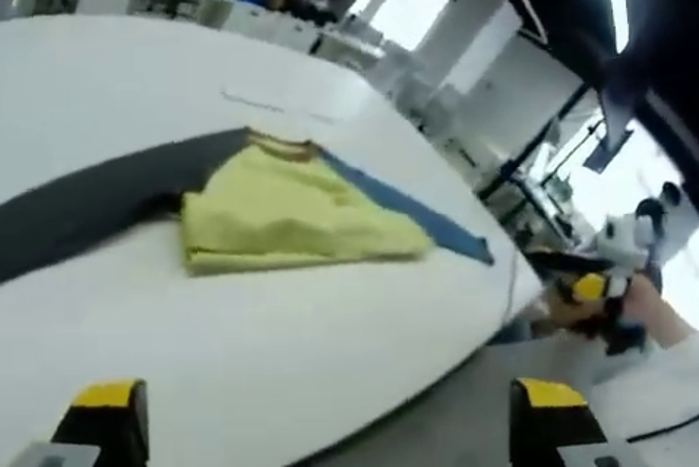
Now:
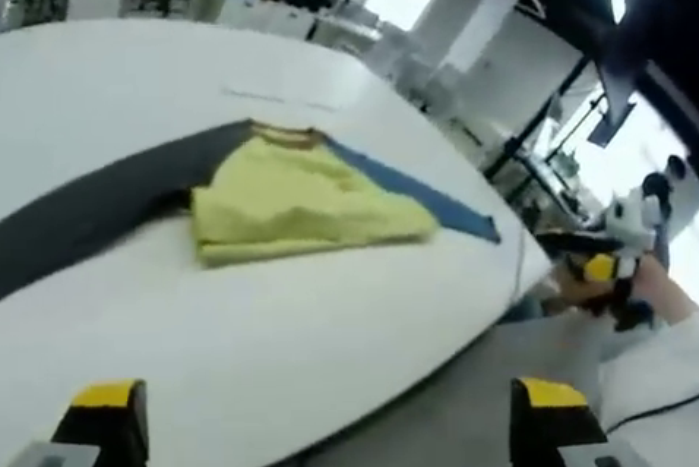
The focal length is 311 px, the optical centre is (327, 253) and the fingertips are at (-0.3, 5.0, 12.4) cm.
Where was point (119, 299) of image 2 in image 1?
[104, 300]
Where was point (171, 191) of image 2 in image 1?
[163, 194]
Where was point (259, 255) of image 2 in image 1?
[250, 266]
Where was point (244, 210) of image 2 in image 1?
[238, 216]
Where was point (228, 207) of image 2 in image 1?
[221, 213]
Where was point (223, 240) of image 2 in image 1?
[214, 249]
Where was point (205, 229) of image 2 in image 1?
[196, 235]
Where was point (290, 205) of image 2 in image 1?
[284, 216]
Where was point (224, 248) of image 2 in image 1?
[215, 256]
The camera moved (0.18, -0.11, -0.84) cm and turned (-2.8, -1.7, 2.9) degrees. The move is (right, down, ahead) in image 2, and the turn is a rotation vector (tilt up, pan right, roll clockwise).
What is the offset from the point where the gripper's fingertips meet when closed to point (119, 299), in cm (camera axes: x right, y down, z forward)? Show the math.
Same point in image 1: (104, 300)
Lens distortion: too large to triangulate
Depth ≈ 22.1 cm
Right of the camera ≈ -17.9 cm
Down from the camera ≈ 4.0 cm
From the fingertips = (right, down, depth) − fingertips = (-17.9, 4.0, 22.1) − (-0.3, 5.0, 12.4) = (-17.6, -1.0, 9.7) cm
If I closed now, would that point be between the fingertips? no
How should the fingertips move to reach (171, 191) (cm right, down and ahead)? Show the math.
Same point in image 1: (163, 194)
Lens distortion: too large to triangulate
Depth ≈ 28.7 cm
Right of the camera ≈ -16.0 cm
Down from the camera ≈ -6.4 cm
From the fingertips = (right, down, depth) − fingertips = (-16.0, -6.4, 28.7) − (-0.3, 5.0, 12.4) = (-15.7, -11.4, 16.3) cm
If I closed now, would that point be between the fingertips? no
